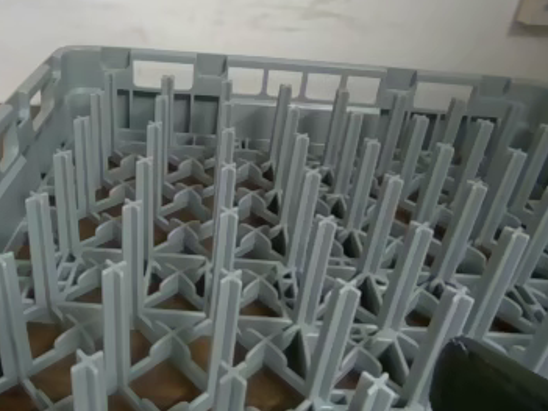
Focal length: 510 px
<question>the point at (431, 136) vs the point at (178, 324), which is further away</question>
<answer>That would be the point at (431, 136).</answer>
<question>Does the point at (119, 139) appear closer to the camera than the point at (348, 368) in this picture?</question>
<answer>no</answer>
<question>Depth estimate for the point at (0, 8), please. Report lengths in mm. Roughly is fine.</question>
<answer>Estimated at 519 mm.</answer>
